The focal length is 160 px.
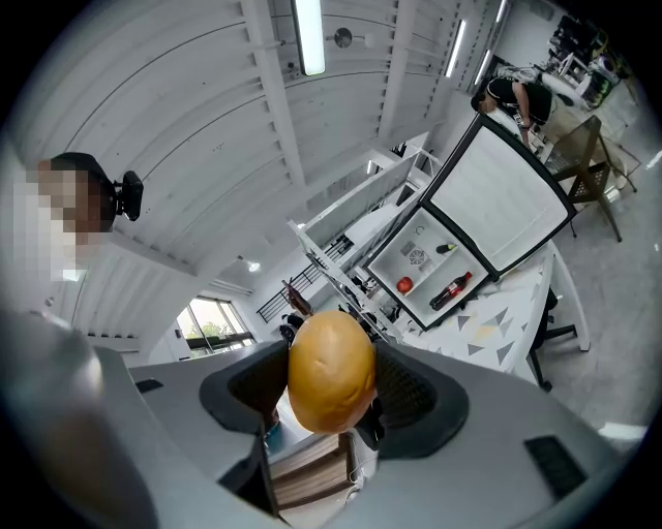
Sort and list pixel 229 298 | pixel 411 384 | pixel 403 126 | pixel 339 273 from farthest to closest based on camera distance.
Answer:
1. pixel 229 298
2. pixel 403 126
3. pixel 339 273
4. pixel 411 384

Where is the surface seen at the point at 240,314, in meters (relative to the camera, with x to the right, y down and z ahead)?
(-3.825, 2.067, 5.844)

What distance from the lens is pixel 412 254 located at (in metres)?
0.826

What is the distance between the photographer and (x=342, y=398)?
7.0 cm

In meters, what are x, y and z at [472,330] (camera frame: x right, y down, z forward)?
(0.503, 0.234, 0.428)

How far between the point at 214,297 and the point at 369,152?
6.539 metres

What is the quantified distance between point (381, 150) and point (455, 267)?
2417 mm

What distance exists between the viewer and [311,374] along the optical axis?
0.076m

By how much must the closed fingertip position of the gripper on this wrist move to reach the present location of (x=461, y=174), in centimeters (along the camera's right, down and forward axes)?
(44.9, -36.5, 29.3)

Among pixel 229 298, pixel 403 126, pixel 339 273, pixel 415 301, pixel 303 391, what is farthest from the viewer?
pixel 229 298

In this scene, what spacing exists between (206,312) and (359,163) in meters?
5.843

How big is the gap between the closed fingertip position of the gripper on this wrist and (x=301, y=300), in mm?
1274

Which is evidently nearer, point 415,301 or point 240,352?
point 240,352

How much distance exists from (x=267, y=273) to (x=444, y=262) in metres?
6.899

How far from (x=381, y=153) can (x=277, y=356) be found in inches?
113.35

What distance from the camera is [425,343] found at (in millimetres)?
622

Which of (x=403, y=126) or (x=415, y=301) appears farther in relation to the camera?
(x=403, y=126)

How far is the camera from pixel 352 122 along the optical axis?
179.7 centimetres

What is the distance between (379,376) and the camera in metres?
0.081

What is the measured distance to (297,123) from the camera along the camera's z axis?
1368 mm

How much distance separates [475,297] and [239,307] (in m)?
7.213

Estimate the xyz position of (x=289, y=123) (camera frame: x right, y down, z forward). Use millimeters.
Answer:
(-413, -1361, 1171)

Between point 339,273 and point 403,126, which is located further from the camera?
point 403,126

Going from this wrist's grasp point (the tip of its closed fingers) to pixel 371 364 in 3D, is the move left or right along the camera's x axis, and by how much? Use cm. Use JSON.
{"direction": "right", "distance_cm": 3.1}

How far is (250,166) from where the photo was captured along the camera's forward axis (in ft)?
4.672

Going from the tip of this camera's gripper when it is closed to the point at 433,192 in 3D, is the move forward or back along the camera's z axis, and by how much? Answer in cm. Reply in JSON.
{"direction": "forward", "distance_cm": 39.4}

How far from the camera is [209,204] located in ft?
4.499
